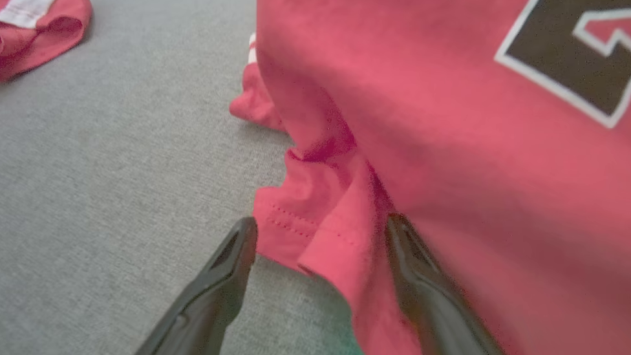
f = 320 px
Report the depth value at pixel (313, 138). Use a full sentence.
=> From the viewpoint of this photo, pixel (313, 138) is 12.1 centimeters away.
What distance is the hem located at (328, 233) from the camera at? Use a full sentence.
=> The hem located at (328, 233) lies at roughly 9.4 centimeters from the camera.
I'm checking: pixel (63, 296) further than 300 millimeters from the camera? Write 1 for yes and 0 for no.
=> 0
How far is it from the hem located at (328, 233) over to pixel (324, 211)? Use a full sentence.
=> The vector from the hem located at (328, 233) to pixel (324, 211) has a length of 2.2 centimeters.
